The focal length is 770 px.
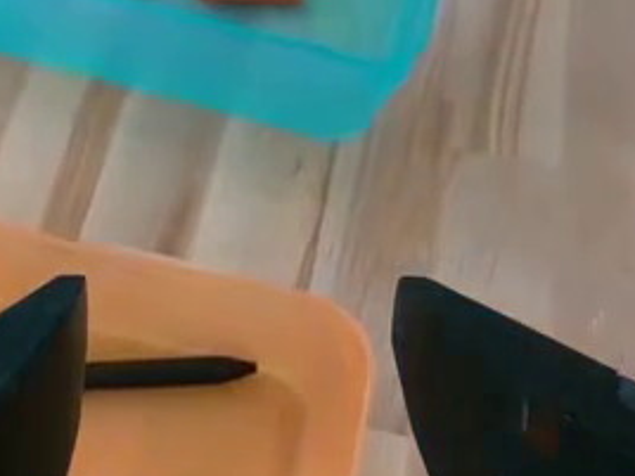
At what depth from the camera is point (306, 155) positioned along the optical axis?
317mm

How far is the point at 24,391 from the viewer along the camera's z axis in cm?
7.2

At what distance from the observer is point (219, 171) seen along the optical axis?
1.015 feet

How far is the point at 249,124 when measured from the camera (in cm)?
32.0

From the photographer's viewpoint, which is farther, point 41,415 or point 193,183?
point 193,183

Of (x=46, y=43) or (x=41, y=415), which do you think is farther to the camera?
(x=46, y=43)

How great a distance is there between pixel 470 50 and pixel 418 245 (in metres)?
0.098

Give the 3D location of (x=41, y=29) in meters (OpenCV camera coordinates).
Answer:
(-0.111, -0.084, 0.293)

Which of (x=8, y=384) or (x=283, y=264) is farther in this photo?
(x=283, y=264)

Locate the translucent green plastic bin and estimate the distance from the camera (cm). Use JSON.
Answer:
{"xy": [131, 17], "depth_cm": 27.3}

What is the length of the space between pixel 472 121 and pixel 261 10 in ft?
0.344

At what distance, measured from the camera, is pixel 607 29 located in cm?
36.0

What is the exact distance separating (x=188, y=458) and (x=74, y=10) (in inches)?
6.62

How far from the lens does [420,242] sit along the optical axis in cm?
30.9

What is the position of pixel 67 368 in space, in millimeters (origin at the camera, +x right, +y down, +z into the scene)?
(-30, 16, 89)

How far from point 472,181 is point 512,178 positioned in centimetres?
1.6

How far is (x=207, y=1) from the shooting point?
1.125ft

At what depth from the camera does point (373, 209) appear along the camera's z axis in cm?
31.2
